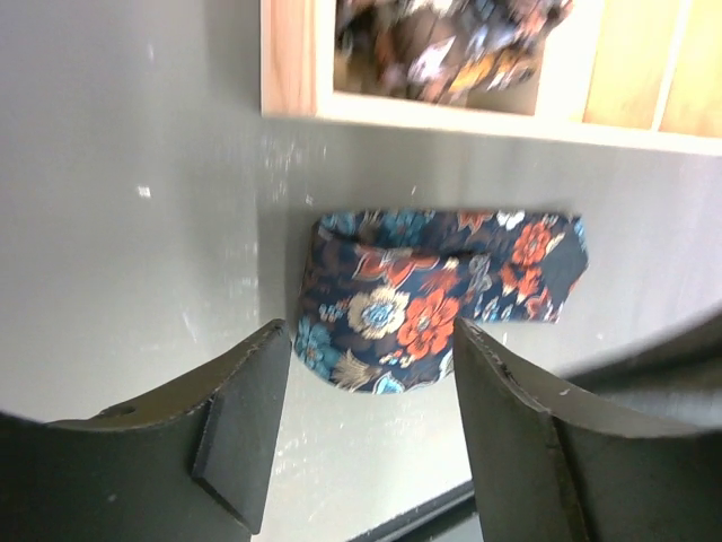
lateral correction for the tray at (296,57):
Left by 1.0in
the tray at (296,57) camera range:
5.9in
